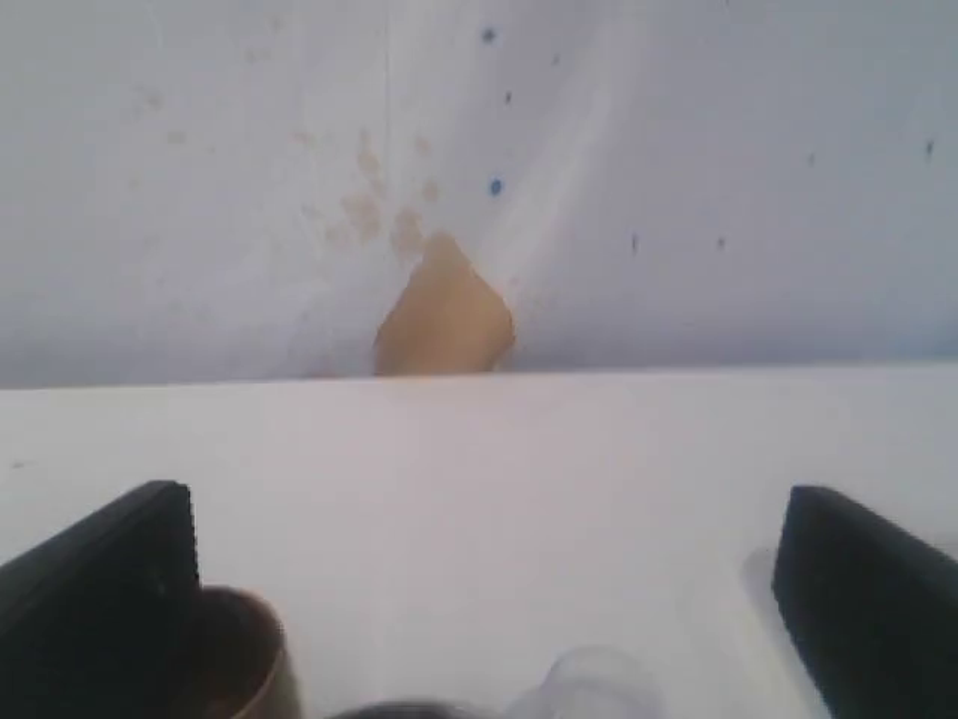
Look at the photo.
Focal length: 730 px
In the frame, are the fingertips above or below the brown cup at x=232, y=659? In the frame, the fingertips are above the brown cup at x=232, y=659.
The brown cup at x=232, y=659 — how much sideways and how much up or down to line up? The in-plane displacement between the gripper axis and the brown cup at x=232, y=659 amounts to 8.9 cm to the left and 13.2 cm down.
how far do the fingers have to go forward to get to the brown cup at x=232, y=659 For the fingertips to be even with the brown cup at x=232, y=659, the arm must advance 10.6 cm.
